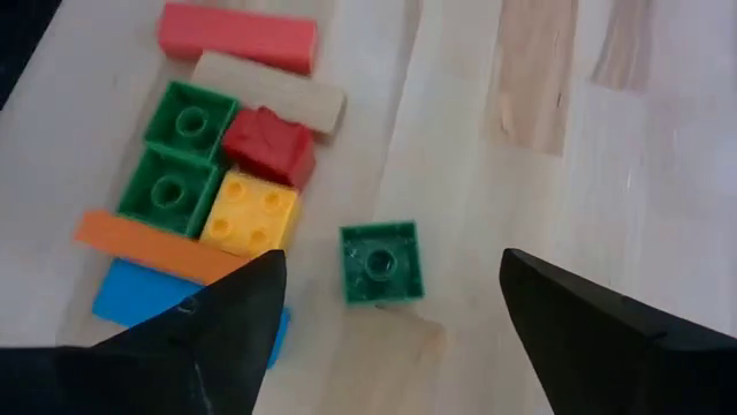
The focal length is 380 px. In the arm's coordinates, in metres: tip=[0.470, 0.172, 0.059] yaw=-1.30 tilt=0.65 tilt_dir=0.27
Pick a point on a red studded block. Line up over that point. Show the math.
Red studded block: at (267, 143)
Where the gripper would land: (392, 283)
Offset right in the image ≈ -0.052 m
Offset up in the image ≈ 0.054 m
Image right, in the arm's axes = (cos(yaw), sin(yaw)) = (cos(-1.30), sin(-1.30)) = (0.267, -0.964)
Image up, in the arm's axes = (-sin(yaw), cos(yaw)) = (0.964, 0.267)
Move = offset right × image right + offset up × image up = -0.052 × (0.267, -0.964) + 0.054 × (0.964, 0.267) = (0.038, 0.065) m
Target = tip + move = (0.470, 0.172) + (0.038, 0.065) = (0.508, 0.237) m
Distance to move = √(0.038² + 0.065²) = 0.075 m
Lined up before moving (within 0.02 m)? 0.075 ≥ 0.02, so no
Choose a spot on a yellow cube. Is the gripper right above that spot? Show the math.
Yellow cube: at (255, 212)
Where the gripper would land: (392, 283)
Offset right in the image ≈ -0.057 m
Offset up in the image ≈ 0.027 m
Image right, in the arm's axes = (cos(yaw), sin(yaw)) = (cos(-1.30), sin(-1.30)) = (0.267, -0.964)
Image up, in the arm's axes = (-sin(yaw), cos(yaw)) = (0.964, 0.267)
Move = offset right × image right + offset up × image up = -0.057 × (0.267, -0.964) + 0.027 × (0.964, 0.267) = (0.011, 0.062) m
Target = tip + move = (0.470, 0.172) + (0.011, 0.062) = (0.481, 0.234) m
Distance to move = √(0.011² + 0.062²) = 0.063 m
Lined up (within 0.02 m)? 0.063 ≥ 0.02, so no
